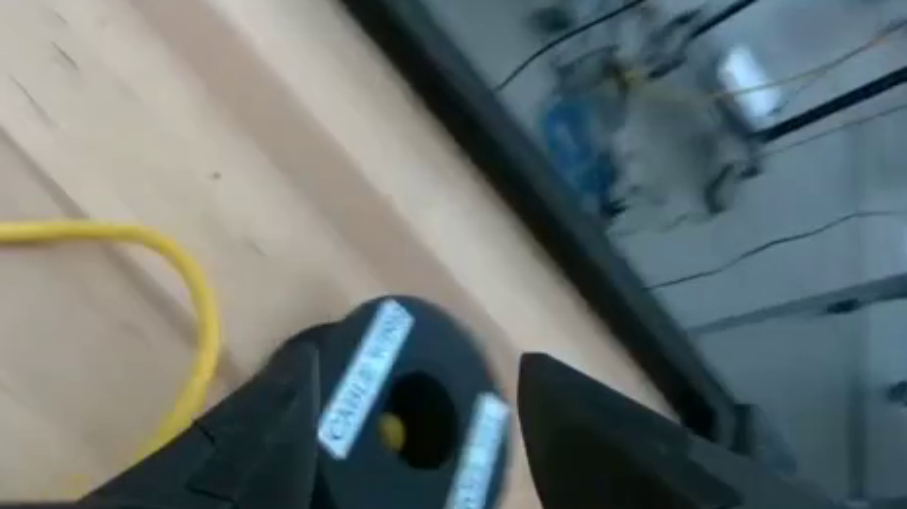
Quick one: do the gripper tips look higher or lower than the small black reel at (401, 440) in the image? Higher.
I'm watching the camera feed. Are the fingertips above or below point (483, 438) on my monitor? Above.
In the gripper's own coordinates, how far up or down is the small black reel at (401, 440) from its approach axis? Down by 1.8 inches.
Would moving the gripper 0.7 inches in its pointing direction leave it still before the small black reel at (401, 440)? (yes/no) Yes.
